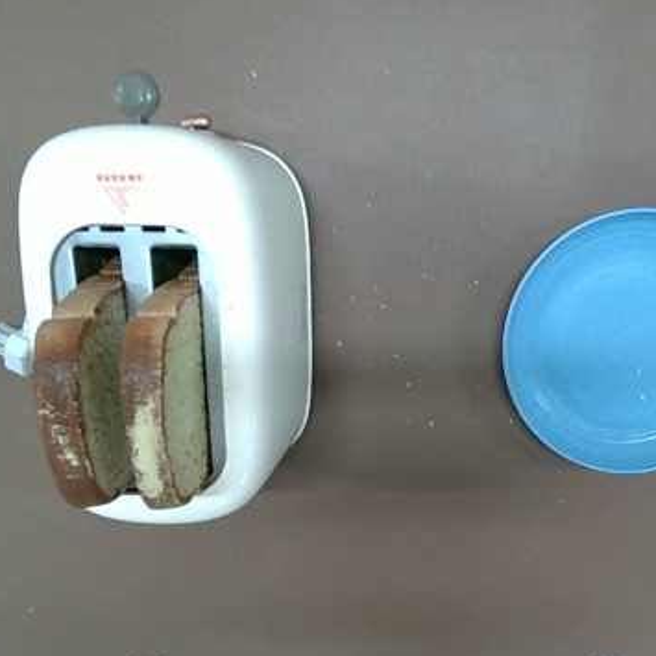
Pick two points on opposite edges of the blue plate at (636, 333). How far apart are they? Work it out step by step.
Actual span ≈ 19.9 cm
Edge pixels: (636, 209), (636, 472)
Span in the image = 472 − 209 = 263 px
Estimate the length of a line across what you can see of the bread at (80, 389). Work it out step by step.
Actual span ≈ 11.2 cm
Edge pixels: (77, 284), (84, 506)
Span in the image = √((84 − 77)² + (506 − 284)²) = 222 px
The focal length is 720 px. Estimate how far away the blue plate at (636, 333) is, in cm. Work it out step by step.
Distance from the camera = focal length × actual span ÷ span in the image = 720 × 19.9 ÷ 263 = 54.5 cm
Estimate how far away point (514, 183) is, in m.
0.522
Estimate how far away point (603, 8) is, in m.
0.491
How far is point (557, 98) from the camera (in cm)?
50.6
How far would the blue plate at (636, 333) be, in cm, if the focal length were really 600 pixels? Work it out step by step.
Distance from the camera = focal length × actual span ÷ span in the image = 600 × 19.9 ÷ 263 = 45.4 cm
